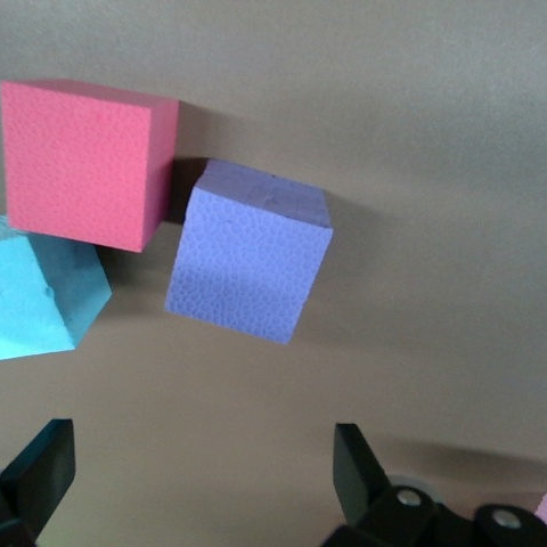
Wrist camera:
Q1. Where does the red block near [80, 160] sit laterally compared with the fingertips?
A1. Best guess: 51 millimetres left.

Q2. Check whether the light blue block near [19, 291] sits less than 84 millimetres away from the jaw tips.
A2. nope

Q3. how much to nudge the hand left or right for the purple block near [251, 251]
A3. Probably 18 millimetres right.

